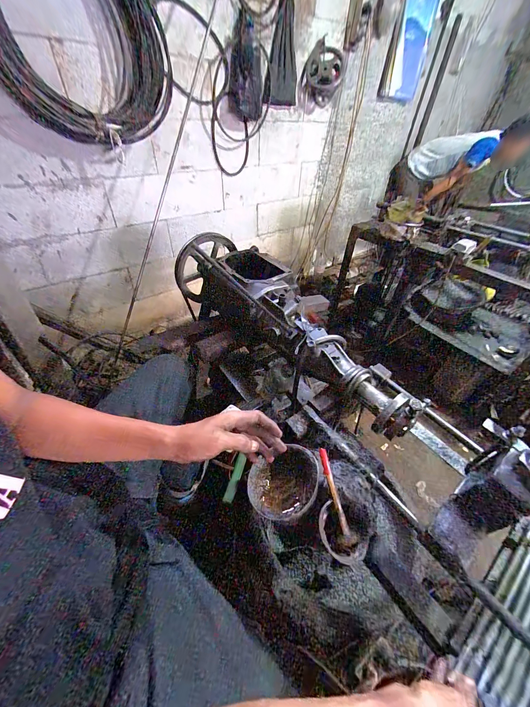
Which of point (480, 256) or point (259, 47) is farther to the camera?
point (259, 47)

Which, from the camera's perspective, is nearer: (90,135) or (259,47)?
(90,135)

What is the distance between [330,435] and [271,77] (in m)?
1.909

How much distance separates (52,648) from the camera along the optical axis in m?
0.278

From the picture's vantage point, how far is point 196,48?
1176mm

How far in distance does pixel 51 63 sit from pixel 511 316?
2369 mm

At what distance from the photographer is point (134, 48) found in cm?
98.6

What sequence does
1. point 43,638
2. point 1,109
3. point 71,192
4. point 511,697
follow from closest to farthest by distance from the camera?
point 43,638 < point 511,697 < point 1,109 < point 71,192

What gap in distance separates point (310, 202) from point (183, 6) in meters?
1.064

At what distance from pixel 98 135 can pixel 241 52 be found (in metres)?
0.834

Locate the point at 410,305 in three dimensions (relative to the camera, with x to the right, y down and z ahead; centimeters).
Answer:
(84.9, -28.0, 155.2)

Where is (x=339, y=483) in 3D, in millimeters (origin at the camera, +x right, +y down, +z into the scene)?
(125, 217, 451)

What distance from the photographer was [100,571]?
343 millimetres

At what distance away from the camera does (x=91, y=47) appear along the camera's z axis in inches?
39.31

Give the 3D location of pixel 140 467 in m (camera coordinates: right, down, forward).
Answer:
(-0.200, 0.185, 0.439)

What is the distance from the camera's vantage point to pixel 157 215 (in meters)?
1.379

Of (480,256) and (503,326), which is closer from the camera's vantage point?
(480,256)

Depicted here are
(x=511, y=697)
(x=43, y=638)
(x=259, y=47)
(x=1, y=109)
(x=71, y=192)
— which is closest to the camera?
(x=43, y=638)

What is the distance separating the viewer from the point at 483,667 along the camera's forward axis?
1.127 feet

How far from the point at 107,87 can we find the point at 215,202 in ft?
2.015

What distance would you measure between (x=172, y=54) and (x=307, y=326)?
5.012 feet

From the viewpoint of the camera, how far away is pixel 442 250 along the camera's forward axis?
3.873 ft

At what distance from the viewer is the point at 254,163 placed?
5.391ft
